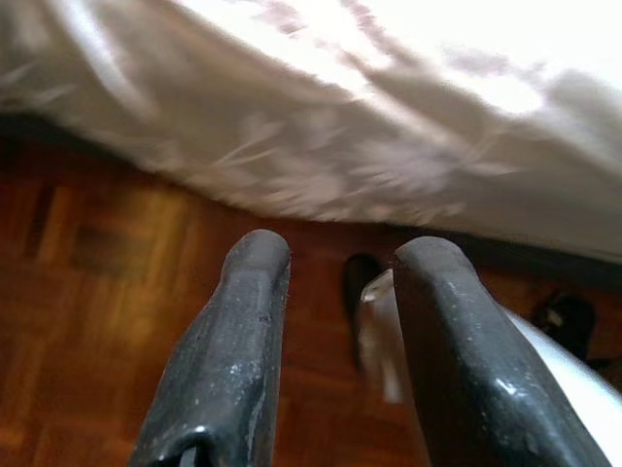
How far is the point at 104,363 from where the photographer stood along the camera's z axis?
0.673 metres

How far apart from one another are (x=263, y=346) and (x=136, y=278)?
0.681 metres

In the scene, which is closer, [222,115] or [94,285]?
[222,115]

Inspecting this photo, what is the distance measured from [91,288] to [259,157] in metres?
0.524

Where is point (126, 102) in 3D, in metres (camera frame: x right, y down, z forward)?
(-0.132, -0.094, 0.279)

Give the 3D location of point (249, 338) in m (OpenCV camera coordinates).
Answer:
(-0.010, 0.016, 0.061)

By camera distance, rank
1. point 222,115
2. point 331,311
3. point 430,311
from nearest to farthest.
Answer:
point 430,311, point 222,115, point 331,311

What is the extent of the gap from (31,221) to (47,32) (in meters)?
0.559

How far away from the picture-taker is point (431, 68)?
0.233 m

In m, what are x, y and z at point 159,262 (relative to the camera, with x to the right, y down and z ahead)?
(-0.260, 0.049, 0.671)

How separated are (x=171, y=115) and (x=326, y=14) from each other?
131mm

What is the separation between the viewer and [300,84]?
0.805 feet

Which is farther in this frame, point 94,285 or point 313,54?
point 94,285

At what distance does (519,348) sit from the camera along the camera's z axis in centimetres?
6.0

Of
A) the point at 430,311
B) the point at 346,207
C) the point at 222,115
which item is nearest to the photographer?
the point at 430,311

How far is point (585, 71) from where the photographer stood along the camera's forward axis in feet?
0.744

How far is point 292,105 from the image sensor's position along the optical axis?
0.842 ft

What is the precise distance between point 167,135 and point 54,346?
570 mm

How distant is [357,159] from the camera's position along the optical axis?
0.283 m

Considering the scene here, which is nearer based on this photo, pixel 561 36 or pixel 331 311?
pixel 561 36

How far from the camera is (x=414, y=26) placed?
229mm

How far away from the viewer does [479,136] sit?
252mm

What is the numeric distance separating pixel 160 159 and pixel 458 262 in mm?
324
